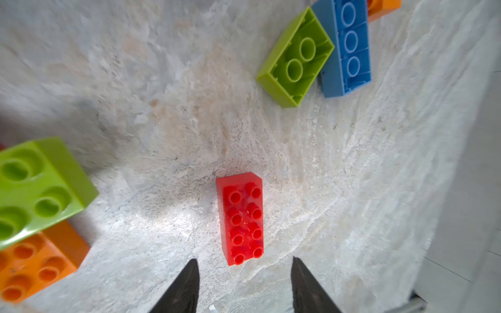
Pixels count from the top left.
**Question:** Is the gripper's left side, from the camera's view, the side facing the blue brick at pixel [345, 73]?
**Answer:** no

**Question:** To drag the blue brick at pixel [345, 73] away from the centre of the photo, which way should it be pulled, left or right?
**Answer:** right

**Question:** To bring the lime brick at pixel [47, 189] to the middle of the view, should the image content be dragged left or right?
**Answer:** right

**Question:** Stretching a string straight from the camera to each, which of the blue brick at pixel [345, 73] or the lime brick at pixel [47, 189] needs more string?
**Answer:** the blue brick

